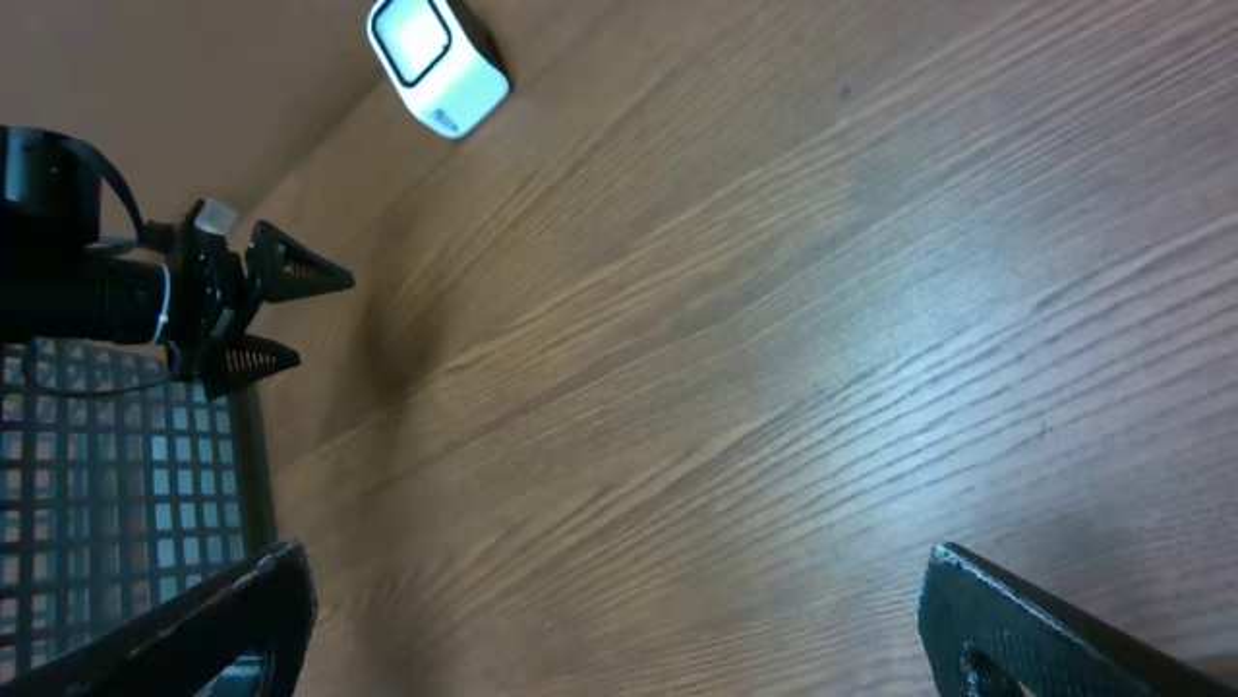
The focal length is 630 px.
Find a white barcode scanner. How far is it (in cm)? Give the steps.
Location: (432, 39)
Edge pixels: (395, 83), (486, 31)
Apparent size = sqrt((486 - 395)^2 + (83 - 31)^2) = 105 px
Physical size: about 9.9 cm
Distance = focal length * physical size / apparent size = 630 * 9.9 / 105 = 59.4 cm
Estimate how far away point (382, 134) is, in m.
0.710
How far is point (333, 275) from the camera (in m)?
0.485
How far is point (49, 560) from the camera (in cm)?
51.8
